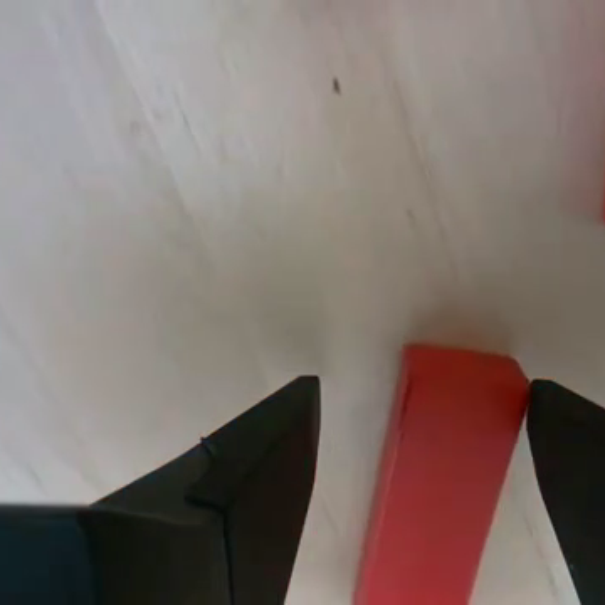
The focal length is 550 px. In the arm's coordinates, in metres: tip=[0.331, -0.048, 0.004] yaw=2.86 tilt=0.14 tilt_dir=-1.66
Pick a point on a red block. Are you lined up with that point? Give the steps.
Red block: at (442, 471)
Going straight down, the gripper lands at: (426, 402)
Error right in the image ≈ 0.003 m
Error up in the image ≈ -0.016 m
Image right, in the arm's axes = (cos(yaw), sin(yaw)) = (cos(2.86), sin(2.86)) = (-0.961, 0.278)
Image up, in the arm's axes = (-sin(yaw), cos(yaw)) = (-0.278, -0.961)
Move = error right × image right + error up × image up = 0.003 × (-0.961, 0.278) + (-0.016) × (-0.278, -0.961) = (0.002, 0.016) m
Target = tip + move = (0.331, -0.048) + (0.002, 0.016) = (0.333, -0.032) m
Distance to move = √(0.002² + 0.016²) = 0.016 m
Lined up (within 0.02 m)? 0.016 < 0.02, so yes
